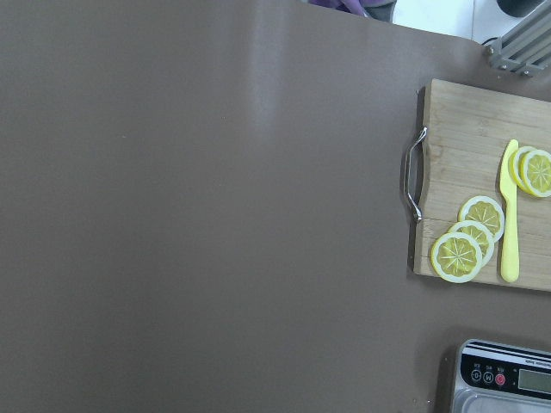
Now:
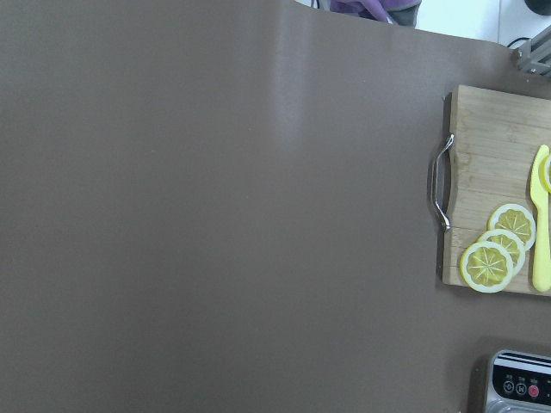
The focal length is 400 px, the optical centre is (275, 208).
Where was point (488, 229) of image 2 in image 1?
[459, 220]
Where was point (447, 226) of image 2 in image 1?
[418, 217]
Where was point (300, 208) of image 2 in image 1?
[274, 197]
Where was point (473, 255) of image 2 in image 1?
[444, 246]
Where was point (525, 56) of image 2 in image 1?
[496, 52]
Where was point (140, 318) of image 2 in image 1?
[109, 307]
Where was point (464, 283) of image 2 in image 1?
[434, 273]
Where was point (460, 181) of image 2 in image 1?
[432, 173]
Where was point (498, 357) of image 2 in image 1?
[467, 346]
